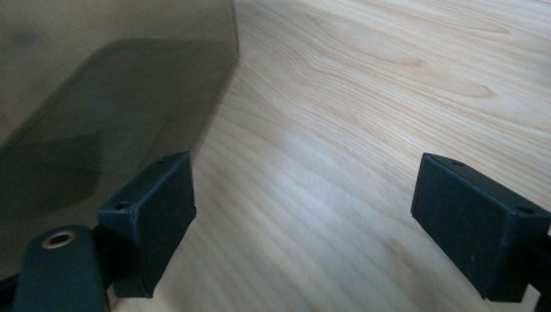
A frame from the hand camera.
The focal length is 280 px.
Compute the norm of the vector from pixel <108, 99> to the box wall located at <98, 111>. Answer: roughly 11 mm
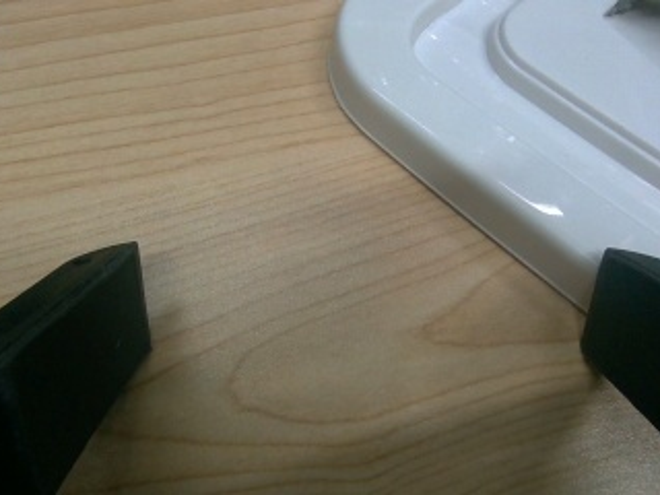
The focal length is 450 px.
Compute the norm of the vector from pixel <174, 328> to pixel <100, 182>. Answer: roughly 44 mm
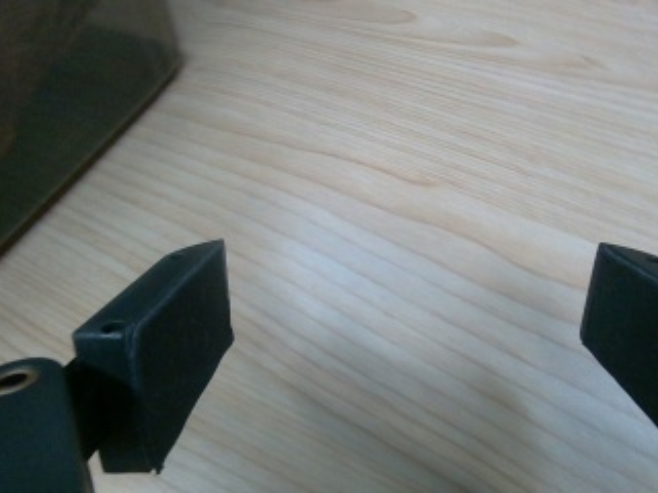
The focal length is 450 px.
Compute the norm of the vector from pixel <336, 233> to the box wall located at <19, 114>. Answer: roughly 109 mm
